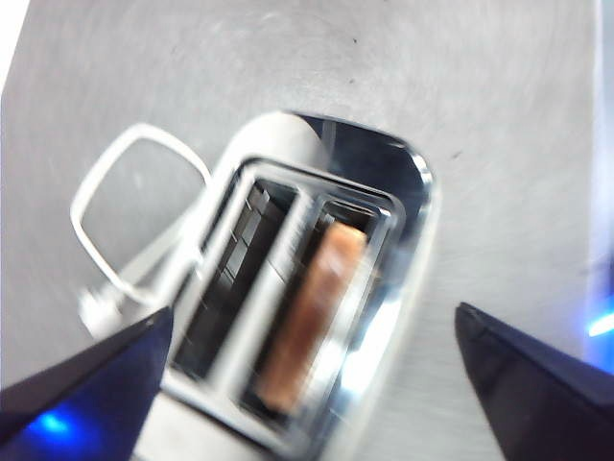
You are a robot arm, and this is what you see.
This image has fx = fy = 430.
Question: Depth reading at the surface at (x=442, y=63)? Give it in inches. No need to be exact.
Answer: The depth at the surface at (x=442, y=63) is 19 inches.

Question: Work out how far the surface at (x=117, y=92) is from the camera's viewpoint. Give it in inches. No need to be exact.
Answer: The surface at (x=117, y=92) lies at roughly 23 inches from the camera.

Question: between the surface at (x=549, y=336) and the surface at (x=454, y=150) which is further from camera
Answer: Comparing the surface at (x=549, y=336) with the surface at (x=454, y=150), the object at greater depth is the surface at (x=454, y=150).

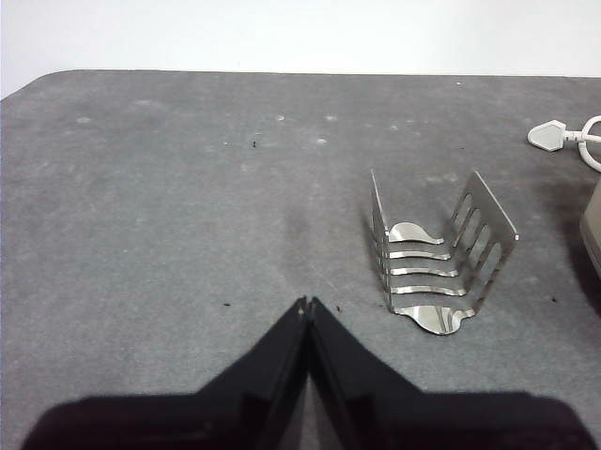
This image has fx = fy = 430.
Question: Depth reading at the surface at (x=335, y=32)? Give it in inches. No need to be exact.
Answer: The depth at the surface at (x=335, y=32) is 27 inches.

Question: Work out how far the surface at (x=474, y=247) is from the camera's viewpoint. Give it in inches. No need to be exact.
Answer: The surface at (x=474, y=247) lies at roughly 13 inches from the camera.

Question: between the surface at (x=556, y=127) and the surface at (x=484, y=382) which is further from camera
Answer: Comparing the surface at (x=556, y=127) with the surface at (x=484, y=382), the object at greater depth is the surface at (x=556, y=127).

